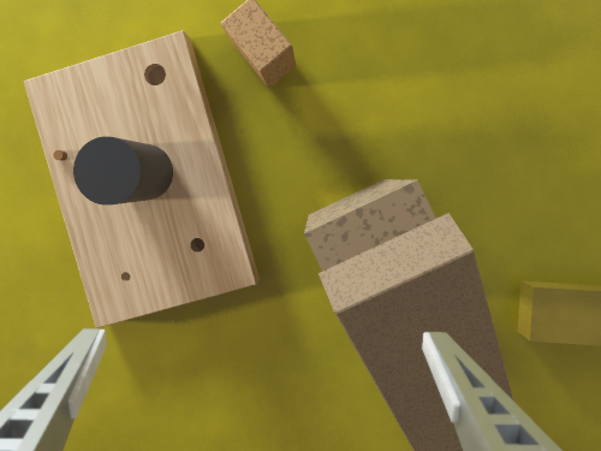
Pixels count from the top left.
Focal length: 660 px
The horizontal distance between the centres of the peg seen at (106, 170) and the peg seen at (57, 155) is 0.047m.
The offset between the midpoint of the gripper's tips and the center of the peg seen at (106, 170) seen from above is 0.090m.
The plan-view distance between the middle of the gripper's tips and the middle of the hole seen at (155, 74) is 0.119m.
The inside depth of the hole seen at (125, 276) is 0.003m.
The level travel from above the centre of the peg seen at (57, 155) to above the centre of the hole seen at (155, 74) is 0.068m.
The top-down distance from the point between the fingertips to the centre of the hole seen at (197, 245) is 0.053m.
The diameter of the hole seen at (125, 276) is 0.005m.
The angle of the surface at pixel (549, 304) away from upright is 90°.
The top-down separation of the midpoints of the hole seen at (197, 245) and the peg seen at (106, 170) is 0.049m.
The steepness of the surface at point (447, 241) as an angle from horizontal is 47°.
